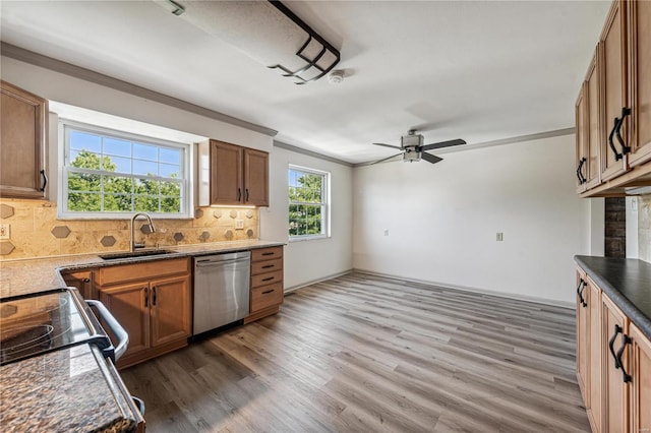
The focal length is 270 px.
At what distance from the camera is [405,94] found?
8.77 feet

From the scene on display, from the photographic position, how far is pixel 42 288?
1.33 m

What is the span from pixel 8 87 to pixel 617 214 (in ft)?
17.8

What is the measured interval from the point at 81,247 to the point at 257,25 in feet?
8.09

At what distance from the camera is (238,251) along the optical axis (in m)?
3.03

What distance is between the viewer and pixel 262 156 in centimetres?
371

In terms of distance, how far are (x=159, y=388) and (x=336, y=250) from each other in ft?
12.8

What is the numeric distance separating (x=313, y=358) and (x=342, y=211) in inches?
143

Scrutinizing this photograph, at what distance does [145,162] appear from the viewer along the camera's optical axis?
3012 millimetres

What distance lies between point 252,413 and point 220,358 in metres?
0.81

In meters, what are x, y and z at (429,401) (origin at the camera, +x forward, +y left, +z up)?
(1.87, -0.73, -1.30)

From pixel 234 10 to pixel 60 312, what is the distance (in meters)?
1.62

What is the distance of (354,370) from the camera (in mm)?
2250

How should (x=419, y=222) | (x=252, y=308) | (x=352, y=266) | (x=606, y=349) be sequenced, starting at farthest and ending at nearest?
(x=352, y=266), (x=419, y=222), (x=252, y=308), (x=606, y=349)

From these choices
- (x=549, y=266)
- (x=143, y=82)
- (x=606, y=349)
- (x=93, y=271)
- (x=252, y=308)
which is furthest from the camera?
(x=549, y=266)

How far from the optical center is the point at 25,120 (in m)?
1.83

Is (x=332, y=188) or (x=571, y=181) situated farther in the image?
(x=332, y=188)

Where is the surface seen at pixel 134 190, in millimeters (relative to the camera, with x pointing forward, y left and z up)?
(2885, 2067, 281)

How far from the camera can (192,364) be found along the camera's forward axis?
2320 millimetres

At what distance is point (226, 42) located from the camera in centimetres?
168

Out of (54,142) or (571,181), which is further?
(571,181)

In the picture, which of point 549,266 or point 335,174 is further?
point 335,174

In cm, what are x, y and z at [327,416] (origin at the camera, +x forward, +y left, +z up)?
(174, -1, -131)
